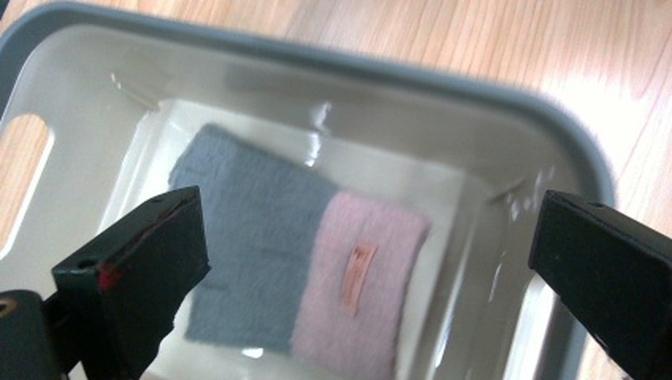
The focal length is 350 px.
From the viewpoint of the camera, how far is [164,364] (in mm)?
211

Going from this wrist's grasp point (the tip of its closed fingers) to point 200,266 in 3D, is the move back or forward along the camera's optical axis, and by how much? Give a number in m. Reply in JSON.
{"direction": "back", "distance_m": 0.028}

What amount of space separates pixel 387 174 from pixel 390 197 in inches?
0.53

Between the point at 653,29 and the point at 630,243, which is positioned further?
the point at 653,29

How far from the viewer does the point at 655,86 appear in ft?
0.61

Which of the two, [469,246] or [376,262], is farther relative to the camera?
[469,246]

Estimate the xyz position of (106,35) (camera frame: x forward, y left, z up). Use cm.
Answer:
(17.1, 11.5, 7.8)

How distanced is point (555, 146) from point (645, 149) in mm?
110

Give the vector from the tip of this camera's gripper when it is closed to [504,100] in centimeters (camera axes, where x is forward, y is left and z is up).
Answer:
(0.3, -4.8, 3.8)

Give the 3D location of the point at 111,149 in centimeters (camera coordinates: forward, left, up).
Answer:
(22.9, 15.0, 2.7)

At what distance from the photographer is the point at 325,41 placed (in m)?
0.23

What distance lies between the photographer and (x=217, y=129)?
22.3 centimetres

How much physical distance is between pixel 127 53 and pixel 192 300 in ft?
0.45

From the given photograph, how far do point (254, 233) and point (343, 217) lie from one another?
51mm

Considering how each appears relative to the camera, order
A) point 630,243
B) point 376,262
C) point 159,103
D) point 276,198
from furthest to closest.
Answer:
point 159,103 > point 276,198 > point 376,262 > point 630,243

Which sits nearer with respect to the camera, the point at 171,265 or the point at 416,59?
the point at 171,265

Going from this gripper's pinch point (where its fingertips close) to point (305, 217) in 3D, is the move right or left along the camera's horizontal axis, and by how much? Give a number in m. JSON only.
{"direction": "left", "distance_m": 0.026}

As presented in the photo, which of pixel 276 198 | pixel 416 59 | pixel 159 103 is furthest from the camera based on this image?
pixel 159 103

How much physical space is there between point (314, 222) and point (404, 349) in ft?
0.28

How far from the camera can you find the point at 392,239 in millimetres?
163

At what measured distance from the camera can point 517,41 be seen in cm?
20.4

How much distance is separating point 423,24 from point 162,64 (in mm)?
158

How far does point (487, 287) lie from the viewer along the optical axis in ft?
0.60

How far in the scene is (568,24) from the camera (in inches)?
7.86

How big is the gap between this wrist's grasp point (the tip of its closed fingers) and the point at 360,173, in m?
0.10

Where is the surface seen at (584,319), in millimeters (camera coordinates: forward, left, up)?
(75, -55, -28)

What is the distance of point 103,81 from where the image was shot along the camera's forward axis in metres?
0.20
